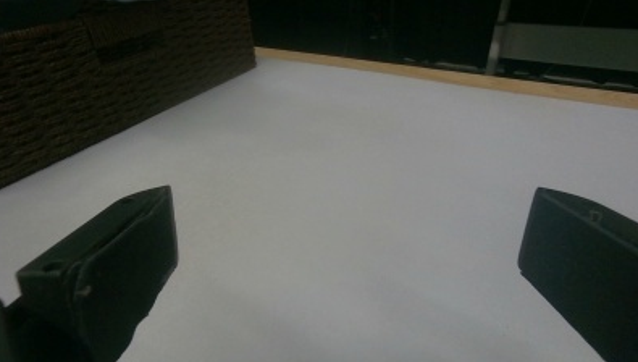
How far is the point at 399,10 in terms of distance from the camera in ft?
5.534

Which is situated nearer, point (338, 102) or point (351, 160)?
point (351, 160)

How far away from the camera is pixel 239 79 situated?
1.636 feet

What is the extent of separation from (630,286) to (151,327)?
0.211 meters

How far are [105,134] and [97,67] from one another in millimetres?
72

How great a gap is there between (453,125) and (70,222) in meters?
0.354

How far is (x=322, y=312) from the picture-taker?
197mm

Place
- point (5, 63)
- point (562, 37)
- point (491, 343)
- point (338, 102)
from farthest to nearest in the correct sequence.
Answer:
point (562, 37)
point (338, 102)
point (5, 63)
point (491, 343)

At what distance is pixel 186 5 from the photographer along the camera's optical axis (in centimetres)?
41.1

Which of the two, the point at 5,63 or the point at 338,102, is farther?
the point at 338,102

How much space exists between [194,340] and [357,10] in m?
1.615

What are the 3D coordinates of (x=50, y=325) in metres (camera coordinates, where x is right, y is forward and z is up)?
(-0.044, 0.056, -0.024)

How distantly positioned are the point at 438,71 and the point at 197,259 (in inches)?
17.60

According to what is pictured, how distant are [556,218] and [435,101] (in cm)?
34.4

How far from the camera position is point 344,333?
187 mm

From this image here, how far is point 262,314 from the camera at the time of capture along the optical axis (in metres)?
0.199

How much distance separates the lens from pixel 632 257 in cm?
6.6

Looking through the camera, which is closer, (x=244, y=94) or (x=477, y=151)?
(x=477, y=151)

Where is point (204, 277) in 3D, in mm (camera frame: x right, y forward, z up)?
(-73, 223, -61)

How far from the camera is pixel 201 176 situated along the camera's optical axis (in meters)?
0.311

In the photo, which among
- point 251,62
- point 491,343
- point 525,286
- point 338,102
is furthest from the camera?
point 251,62

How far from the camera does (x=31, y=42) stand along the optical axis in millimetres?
303

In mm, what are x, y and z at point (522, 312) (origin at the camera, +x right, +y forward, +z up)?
(109, 189, -70)
